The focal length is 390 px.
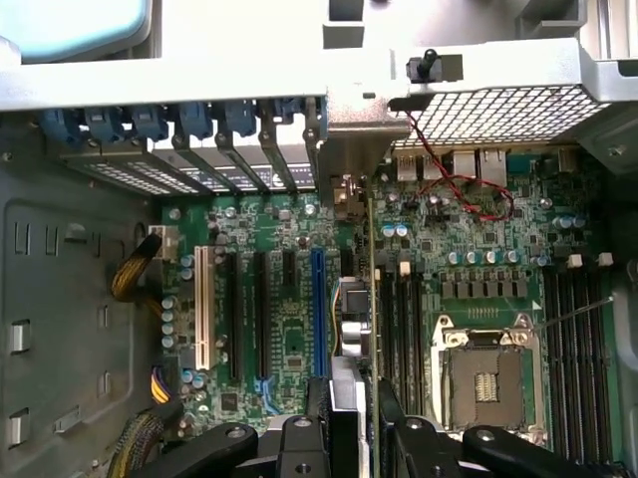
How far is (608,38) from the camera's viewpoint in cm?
30.7

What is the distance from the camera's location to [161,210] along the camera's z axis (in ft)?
0.962

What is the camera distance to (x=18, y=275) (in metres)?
0.168

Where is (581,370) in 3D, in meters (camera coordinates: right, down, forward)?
(0.184, 0.089, 0.270)

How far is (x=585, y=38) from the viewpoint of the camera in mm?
307

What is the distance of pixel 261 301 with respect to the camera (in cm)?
28.1

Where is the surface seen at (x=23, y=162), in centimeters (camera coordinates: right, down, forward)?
(-13.0, -3.6, 17.1)

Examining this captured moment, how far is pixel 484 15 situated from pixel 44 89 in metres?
0.310

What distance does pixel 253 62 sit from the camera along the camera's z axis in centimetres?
13.9

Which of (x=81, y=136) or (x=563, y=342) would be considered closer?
(x=81, y=136)

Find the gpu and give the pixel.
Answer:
(372, 289)

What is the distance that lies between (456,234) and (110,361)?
243mm

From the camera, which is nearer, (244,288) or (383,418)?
(383,418)

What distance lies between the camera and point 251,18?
1.042 feet

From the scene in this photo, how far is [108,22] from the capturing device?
0.281m

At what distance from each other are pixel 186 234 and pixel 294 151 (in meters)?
0.131

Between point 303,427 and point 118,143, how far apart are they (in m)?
0.154
